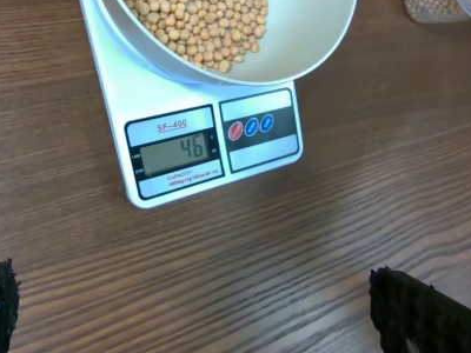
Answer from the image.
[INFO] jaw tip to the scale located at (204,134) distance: 18.8 centimetres
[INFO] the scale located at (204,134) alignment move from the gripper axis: right by 0.1 centimetres and down by 3.9 centimetres
